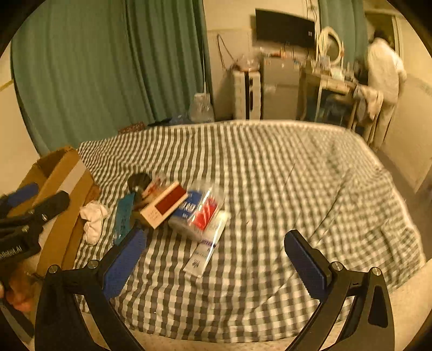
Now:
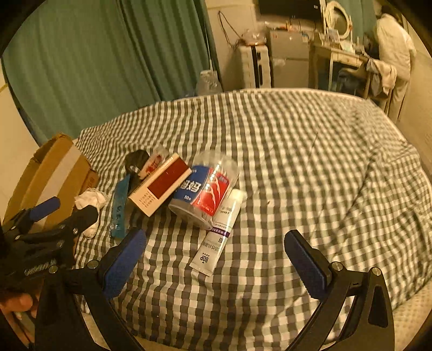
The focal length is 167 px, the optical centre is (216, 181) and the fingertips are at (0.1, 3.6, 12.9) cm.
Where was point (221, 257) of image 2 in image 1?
[209, 263]
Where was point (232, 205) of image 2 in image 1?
[218, 223]
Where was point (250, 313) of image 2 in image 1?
[232, 307]
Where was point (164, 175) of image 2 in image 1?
[168, 197]
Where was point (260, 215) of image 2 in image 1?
[240, 231]
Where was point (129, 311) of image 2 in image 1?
[129, 309]
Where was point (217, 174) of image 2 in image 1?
[208, 198]
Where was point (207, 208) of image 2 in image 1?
[199, 224]
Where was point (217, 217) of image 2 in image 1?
[207, 232]
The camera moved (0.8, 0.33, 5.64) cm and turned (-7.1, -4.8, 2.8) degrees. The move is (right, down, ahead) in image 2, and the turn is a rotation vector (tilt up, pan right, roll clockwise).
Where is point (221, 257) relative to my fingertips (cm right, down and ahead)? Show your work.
Match in image 1: (209, 263)
Lens distortion: too large to triangulate
Estimated depth ≈ 18.0 cm
Right of the camera ≈ 0.6 cm
Down from the camera ≈ 8.8 cm
From the fingertips = (right, down, depth) - fingertips = (0.6, 8.8, 18.0) - (0.1, 3.6, 12.9) = (0.5, 5.2, 5.1) cm
Between the fingers? no
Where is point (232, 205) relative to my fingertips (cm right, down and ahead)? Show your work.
Match in image 1: (218, 223)
Lens distortion: small
Corrected for the turn = (218, 223) rotated by (7.1, 4.8, -2.8) degrees = (233, 201)
Disparity in y = 201 - 205 = -4 px, too small to triangulate
Estimated depth ≈ 21.2 cm
Right of the camera ≈ 2.1 cm
Down from the camera ≈ 3.2 cm
From the fingertips = (right, down, depth) - fingertips = (2.1, 3.2, 21.2) - (0.1, 3.6, 12.9) = (2.0, -0.4, 8.3) cm
Between the fingers? no
